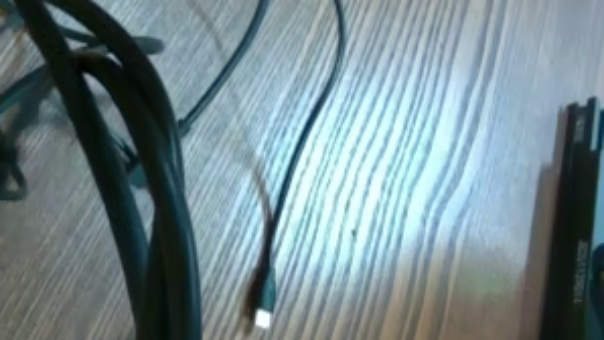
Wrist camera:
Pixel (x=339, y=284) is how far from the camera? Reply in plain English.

33.8 cm or so.

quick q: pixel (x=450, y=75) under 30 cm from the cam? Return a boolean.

False

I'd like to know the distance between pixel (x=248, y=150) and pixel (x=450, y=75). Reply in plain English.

18.1 cm

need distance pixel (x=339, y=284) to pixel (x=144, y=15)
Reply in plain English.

Around 16.2 cm, point to point.

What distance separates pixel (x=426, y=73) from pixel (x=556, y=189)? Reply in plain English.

Somewhere around 13.8 cm.

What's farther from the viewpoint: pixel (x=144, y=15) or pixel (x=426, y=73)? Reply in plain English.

Pixel (x=426, y=73), it's more distant.

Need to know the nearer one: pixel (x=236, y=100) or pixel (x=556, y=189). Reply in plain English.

Closer: pixel (x=236, y=100)

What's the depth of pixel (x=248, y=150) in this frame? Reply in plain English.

About 31.9 cm from the camera.

